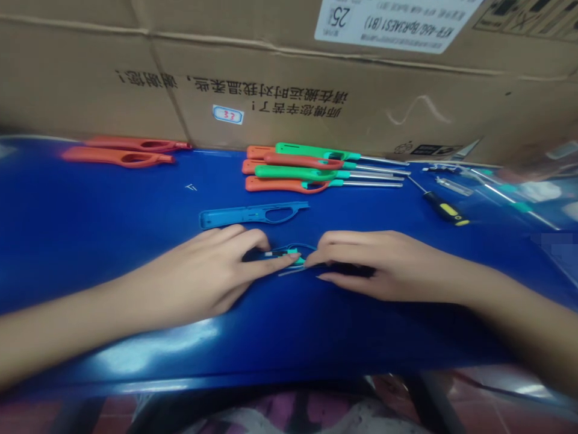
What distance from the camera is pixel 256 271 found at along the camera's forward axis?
17.2 centimetres

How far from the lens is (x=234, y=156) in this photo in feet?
1.078

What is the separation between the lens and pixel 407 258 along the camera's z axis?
170mm

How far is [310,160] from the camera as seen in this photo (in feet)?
1.006

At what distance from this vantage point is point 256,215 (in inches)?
10.33

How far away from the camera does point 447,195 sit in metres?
0.497

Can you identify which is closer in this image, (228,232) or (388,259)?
(388,259)

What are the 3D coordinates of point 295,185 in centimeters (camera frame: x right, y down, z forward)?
(0.9, -6.3, 29.3)

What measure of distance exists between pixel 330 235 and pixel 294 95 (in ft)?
0.815

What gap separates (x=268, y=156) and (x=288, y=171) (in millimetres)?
43

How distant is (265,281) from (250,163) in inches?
9.11

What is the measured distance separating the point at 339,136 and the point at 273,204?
20.3cm

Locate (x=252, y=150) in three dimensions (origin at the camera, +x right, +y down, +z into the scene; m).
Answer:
(-0.062, -0.150, 0.327)

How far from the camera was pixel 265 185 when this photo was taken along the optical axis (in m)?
0.286

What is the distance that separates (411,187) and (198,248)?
0.367 metres

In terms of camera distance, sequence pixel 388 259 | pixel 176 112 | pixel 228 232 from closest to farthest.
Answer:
1. pixel 388 259
2. pixel 228 232
3. pixel 176 112

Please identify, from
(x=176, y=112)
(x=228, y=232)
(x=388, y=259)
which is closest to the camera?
(x=388, y=259)

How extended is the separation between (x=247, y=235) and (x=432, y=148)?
422 mm

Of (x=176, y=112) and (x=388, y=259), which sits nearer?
(x=388, y=259)

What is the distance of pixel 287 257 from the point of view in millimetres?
212

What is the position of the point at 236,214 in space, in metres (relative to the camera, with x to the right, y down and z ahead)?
(-0.073, -0.005, 0.260)

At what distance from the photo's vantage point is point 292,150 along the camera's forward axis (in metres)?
0.323
